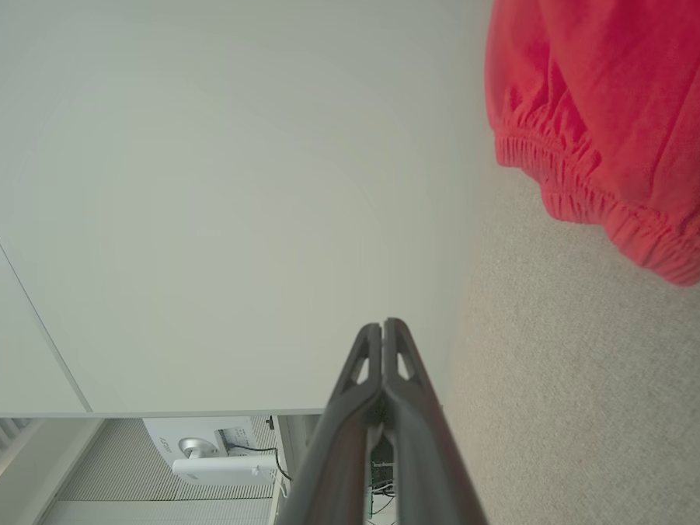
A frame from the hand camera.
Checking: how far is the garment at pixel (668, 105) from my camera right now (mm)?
Looks like 98 millimetres.

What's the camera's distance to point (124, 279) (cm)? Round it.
Point (124, 279) sits about 74 centimetres away.

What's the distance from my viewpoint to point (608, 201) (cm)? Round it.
It's about 13 centimetres away.

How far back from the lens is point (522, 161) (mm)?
Somewhere near 170 millimetres.

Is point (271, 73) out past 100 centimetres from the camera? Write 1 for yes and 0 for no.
0

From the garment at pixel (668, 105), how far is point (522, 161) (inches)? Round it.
I get 3 inches.

